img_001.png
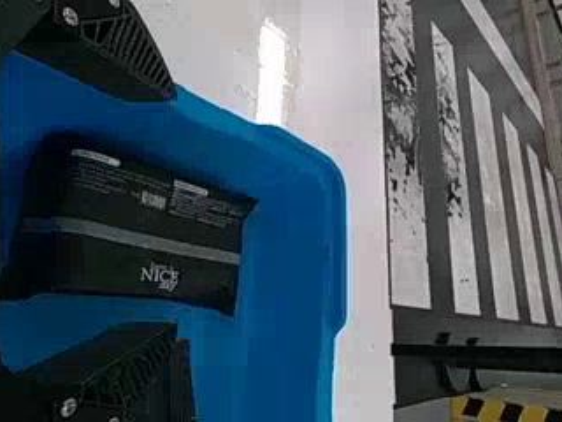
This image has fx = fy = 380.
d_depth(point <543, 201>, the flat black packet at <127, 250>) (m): 4.2
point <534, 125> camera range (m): 5.0
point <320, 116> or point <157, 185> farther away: point <320, 116>
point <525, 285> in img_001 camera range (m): 3.3
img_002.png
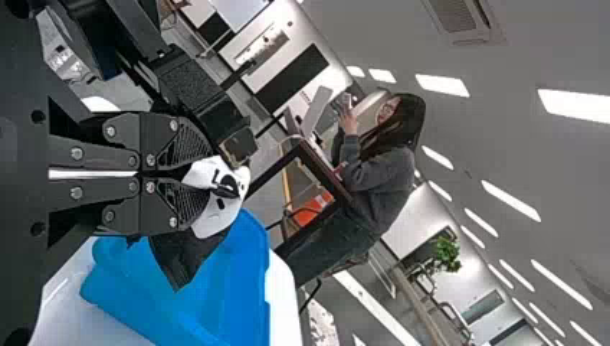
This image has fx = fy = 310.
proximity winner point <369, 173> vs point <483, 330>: point <369, 173>
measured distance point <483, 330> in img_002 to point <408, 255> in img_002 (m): 2.1
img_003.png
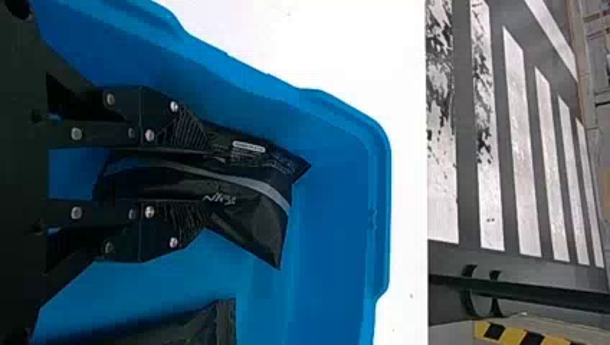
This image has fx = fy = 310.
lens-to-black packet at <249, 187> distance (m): 0.2
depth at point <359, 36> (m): 0.3
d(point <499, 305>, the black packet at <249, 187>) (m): 2.4
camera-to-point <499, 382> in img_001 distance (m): 2.4
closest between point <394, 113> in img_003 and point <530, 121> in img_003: point <394, 113> in img_003
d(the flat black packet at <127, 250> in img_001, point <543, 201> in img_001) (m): 5.4
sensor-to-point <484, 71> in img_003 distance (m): 2.5
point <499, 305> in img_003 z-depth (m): 2.0
